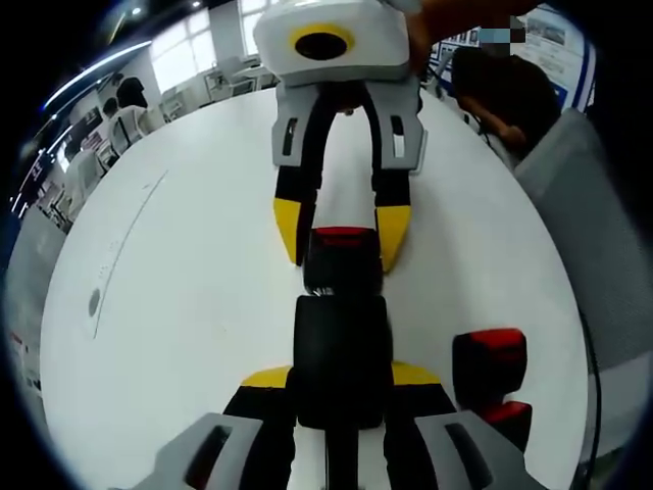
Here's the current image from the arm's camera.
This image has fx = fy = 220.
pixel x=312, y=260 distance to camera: 13.2 cm
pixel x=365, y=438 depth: 9.8 cm
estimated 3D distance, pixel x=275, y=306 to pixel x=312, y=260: 4.4 cm
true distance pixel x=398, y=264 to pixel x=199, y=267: 16.6 cm
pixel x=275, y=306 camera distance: 14.4 cm
